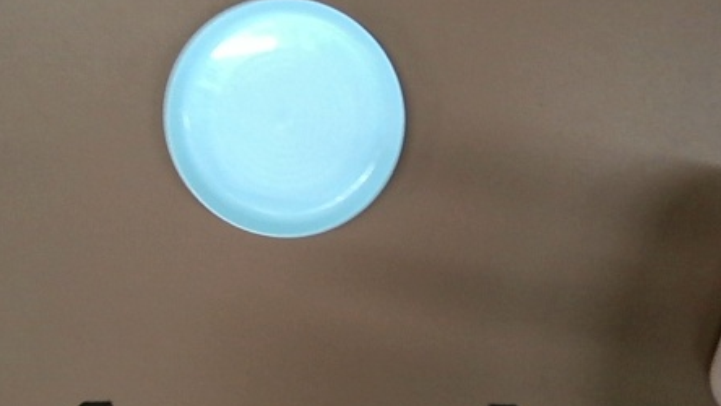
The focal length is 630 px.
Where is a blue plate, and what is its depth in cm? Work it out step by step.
Pixel: (283, 116)
Endpoints: (163, 117), (405, 117)
Span in pixels = 405 - 163 = 242 px
Physical span ~ 18.8 cm
Distance from the camera = focal length * physical span / span in pixels = 630 * 18.8 / 242 = 48.9 cm
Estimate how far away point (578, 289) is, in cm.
53.9
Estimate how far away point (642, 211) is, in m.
0.527
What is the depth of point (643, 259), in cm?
53.5
